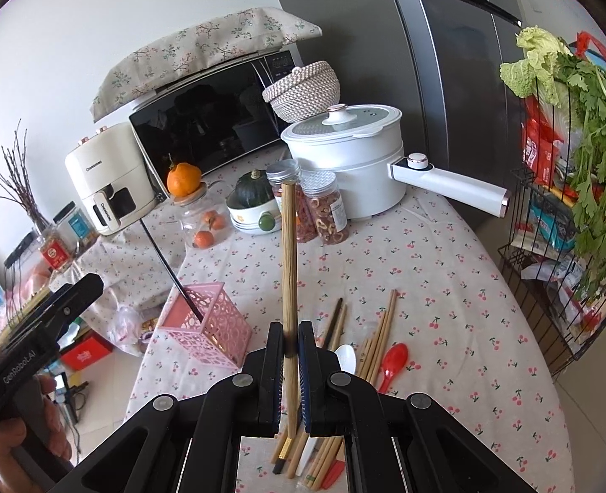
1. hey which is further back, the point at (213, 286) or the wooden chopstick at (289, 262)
the point at (213, 286)
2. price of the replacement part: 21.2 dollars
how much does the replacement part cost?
21.2 dollars
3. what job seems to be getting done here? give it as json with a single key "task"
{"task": "picking up chopsticks and putting them in the pink basket"}
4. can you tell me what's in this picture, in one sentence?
a black gripper holds up wooden chopsticks over a table with a floral cloth, with more chopsticks, spoons, a pink basket, jars, a white pot and a microwave around it.
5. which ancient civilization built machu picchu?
the inca
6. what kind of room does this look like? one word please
kitchen
